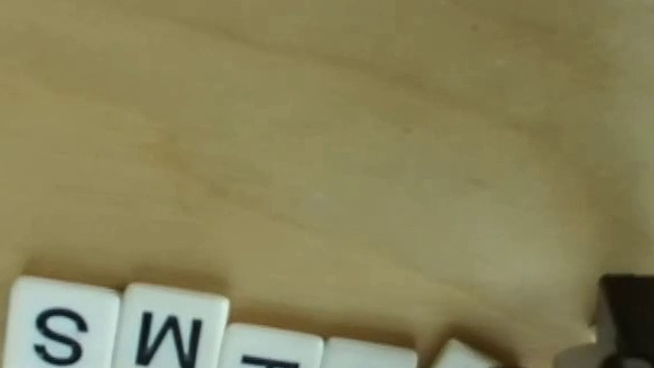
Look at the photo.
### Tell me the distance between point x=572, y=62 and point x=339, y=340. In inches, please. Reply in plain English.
distance from point x=572, y=62 to point x=339, y=340 is roughly 2.8 in

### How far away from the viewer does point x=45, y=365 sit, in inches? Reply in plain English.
The range from the camera to point x=45, y=365 is 6.4 in.

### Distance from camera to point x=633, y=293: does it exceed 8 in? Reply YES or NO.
NO

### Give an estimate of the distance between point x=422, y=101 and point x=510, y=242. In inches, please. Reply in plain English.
A straight line from point x=422, y=101 to point x=510, y=242 would be 1.3 in long.

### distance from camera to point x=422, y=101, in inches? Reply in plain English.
Relative to the camera, point x=422, y=101 sits at a depth of 6.1 in.

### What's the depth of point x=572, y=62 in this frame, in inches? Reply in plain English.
Point x=572, y=62 is at a depth of 6.1 in.

